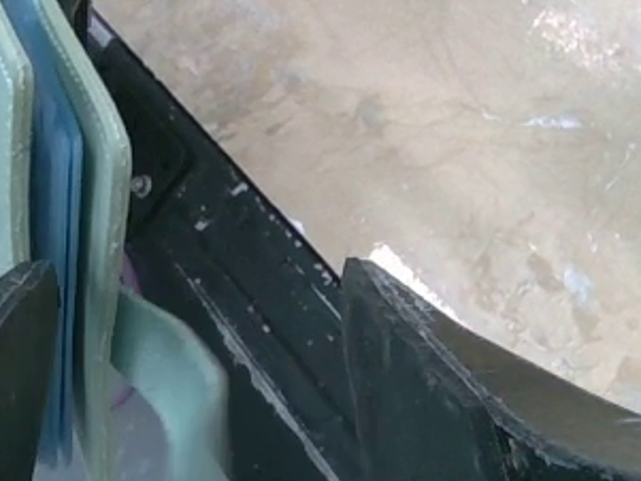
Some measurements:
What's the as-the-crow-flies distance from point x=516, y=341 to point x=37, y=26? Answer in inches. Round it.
Roughly 10 in.
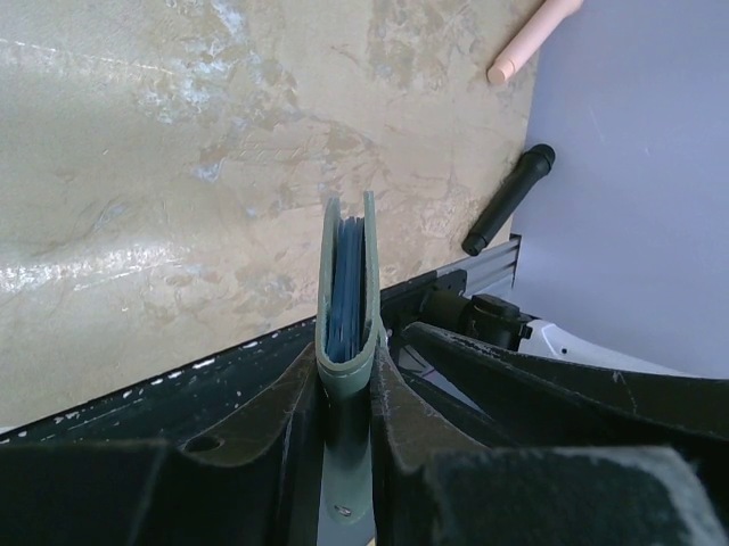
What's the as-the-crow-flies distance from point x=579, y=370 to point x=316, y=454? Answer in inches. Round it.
Roughly 3 in.
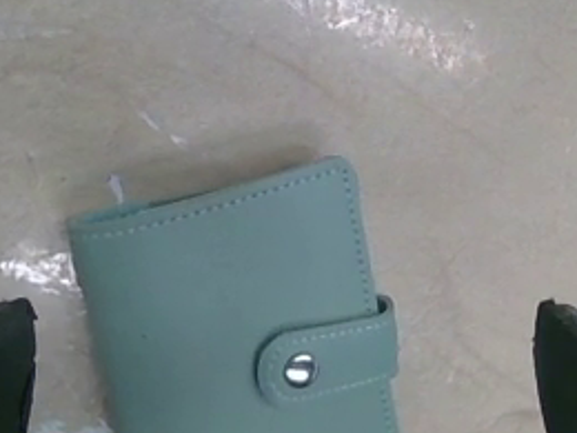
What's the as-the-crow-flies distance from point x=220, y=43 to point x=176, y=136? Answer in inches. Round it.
Roughly 1 in.
